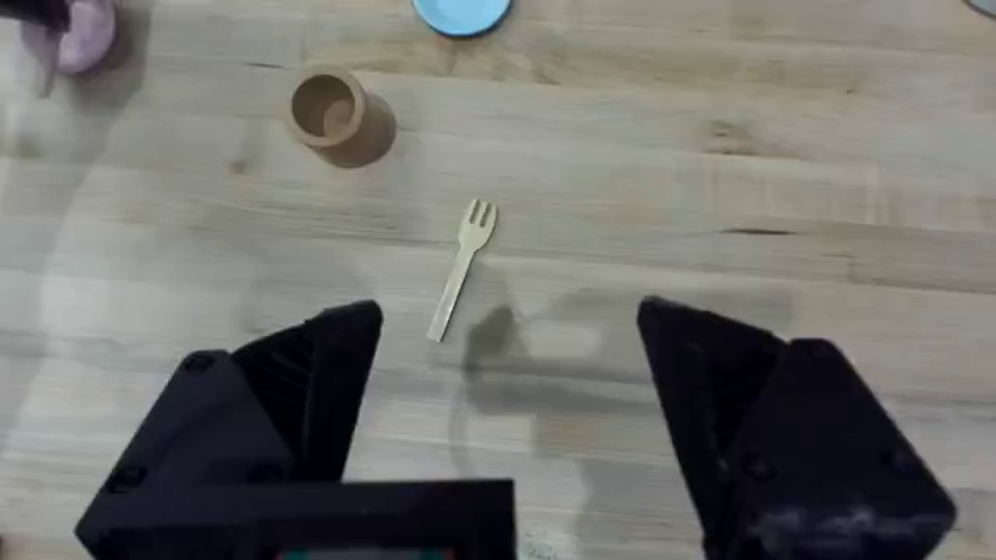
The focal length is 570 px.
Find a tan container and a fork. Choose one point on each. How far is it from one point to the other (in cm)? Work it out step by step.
Tan container: at (340, 119), depth ≈ 42.9 cm
Fork: at (478, 223), depth ≈ 43.4 cm
Offset in the image plane ≈ 13.0 cm
Depth offset = 43.4 - 42.9 = 0.5 cm
Straight-line distance = sqrt(offset in the image plane^2 + depth offset^2) = sqrt(13.0^2 + 0.5^2) = 13.0 cm
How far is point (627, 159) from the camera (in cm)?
43.6
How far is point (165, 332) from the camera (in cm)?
44.0
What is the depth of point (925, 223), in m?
0.423
